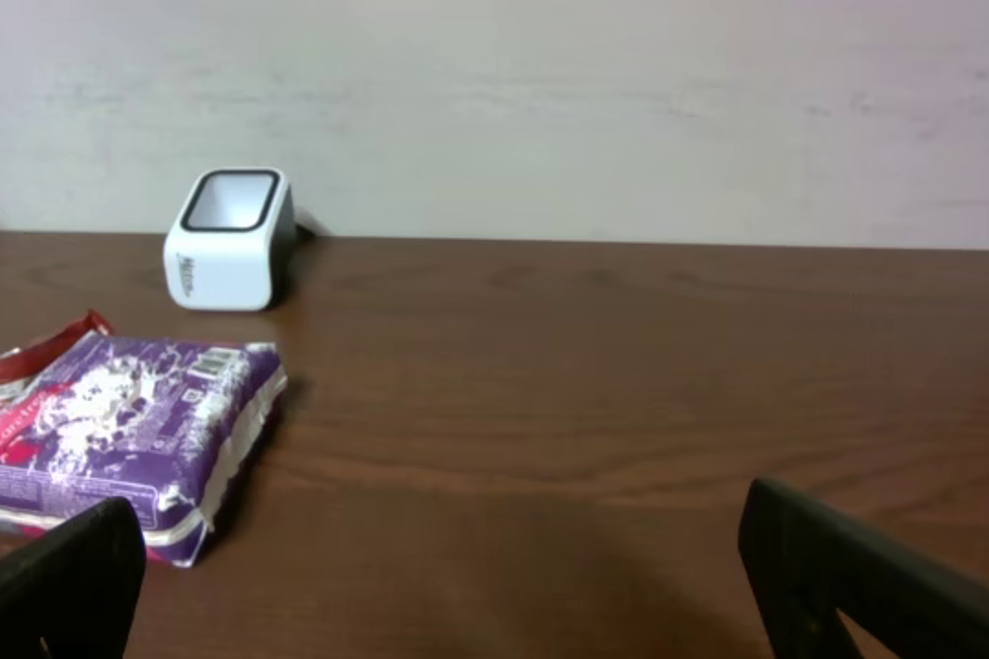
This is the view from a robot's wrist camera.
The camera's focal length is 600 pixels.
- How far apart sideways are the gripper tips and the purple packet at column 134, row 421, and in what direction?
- 0.14 meters left
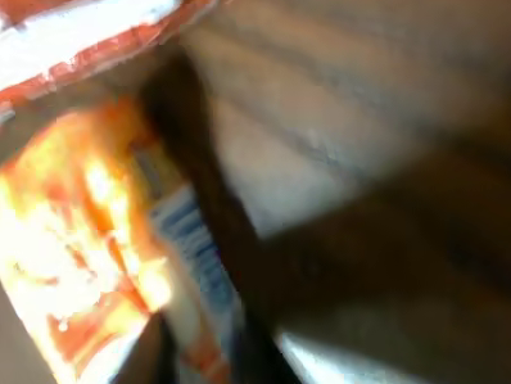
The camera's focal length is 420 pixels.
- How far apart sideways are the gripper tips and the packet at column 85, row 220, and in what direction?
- 0.02 meters left
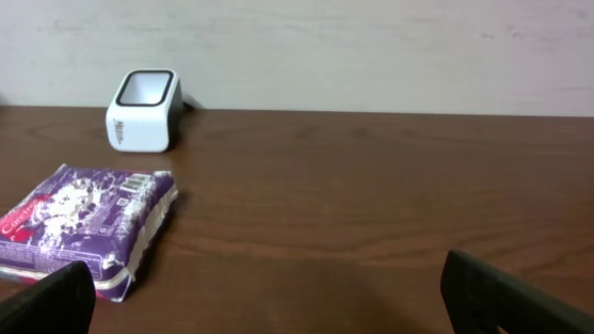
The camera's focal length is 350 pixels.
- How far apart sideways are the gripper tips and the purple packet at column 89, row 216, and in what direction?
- 0.14 meters left
